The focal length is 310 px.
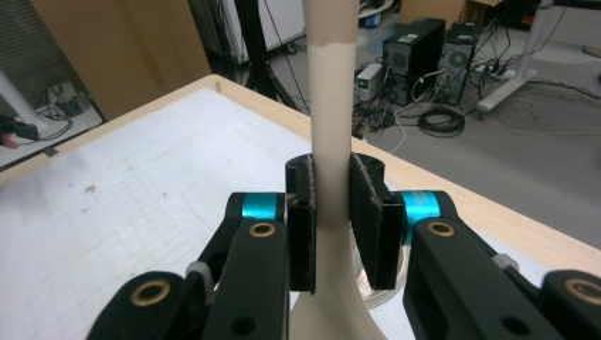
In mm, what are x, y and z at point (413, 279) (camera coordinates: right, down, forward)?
(27, 26, 72)

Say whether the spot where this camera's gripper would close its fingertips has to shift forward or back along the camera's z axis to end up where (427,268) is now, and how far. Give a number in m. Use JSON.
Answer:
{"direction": "back", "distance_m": 0.049}

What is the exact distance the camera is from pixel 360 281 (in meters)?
0.340

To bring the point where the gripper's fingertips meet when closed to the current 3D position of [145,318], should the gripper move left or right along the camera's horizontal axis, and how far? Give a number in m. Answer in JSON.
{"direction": "left", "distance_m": 0.034}

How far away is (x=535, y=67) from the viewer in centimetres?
184.4

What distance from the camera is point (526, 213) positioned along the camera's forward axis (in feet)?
3.674

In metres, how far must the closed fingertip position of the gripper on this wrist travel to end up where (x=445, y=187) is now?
0.382

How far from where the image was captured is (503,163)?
4.304 ft

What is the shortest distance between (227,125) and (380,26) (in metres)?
2.649

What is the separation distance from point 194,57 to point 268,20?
2.007 ft

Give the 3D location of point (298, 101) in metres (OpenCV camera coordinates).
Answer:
(-0.010, -0.446, 1.984)

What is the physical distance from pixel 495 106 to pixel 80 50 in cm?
223.9

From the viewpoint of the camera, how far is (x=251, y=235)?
2.68 inches

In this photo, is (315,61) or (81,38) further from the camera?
(81,38)

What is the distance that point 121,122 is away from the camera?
738 millimetres

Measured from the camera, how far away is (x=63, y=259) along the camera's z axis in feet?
1.432

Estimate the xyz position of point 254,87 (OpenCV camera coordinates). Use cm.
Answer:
(-24.4, -44.8, 165.3)

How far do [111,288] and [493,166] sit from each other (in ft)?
4.661

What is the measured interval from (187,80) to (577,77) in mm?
2329

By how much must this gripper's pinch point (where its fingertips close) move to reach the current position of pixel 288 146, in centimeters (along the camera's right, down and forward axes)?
(-3.0, -5.1, 44.3)

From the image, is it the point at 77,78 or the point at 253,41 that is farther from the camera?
the point at 77,78

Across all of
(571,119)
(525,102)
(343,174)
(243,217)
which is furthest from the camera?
(525,102)

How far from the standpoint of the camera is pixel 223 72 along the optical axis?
2186 mm

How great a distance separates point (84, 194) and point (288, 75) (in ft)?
6.287

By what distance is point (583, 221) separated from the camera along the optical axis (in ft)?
3.484

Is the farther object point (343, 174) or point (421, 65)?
point (421, 65)

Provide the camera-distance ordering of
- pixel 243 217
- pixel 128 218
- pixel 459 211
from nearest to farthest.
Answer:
1. pixel 243 217
2. pixel 459 211
3. pixel 128 218
